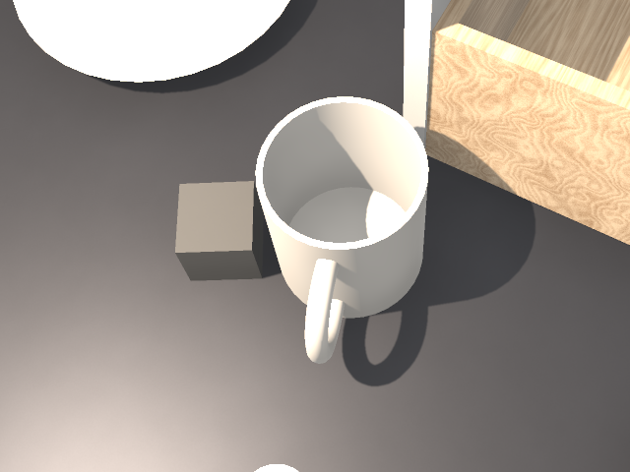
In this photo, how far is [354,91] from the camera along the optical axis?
0.514 m

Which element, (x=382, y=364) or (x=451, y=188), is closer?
(x=382, y=364)

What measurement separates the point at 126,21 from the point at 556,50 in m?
0.246

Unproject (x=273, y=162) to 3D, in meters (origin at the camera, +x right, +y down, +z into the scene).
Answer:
(-0.019, -0.033, 0.417)

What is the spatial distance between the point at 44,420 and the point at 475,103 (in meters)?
0.256

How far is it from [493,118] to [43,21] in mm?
270

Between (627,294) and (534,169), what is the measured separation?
0.262 feet

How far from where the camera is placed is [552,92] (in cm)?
37.8

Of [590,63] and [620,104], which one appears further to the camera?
[590,63]

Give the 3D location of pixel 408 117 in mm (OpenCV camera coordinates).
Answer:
(45, -58, 452)

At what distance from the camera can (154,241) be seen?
486mm

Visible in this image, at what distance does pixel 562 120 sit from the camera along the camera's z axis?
1.282 ft

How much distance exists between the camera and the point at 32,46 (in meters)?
0.545

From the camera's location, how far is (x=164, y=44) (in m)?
0.533

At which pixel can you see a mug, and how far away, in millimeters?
(344,198), 483 millimeters

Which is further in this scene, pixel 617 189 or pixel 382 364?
pixel 382 364

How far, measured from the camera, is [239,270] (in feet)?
1.518

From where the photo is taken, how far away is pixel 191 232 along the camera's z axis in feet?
1.461
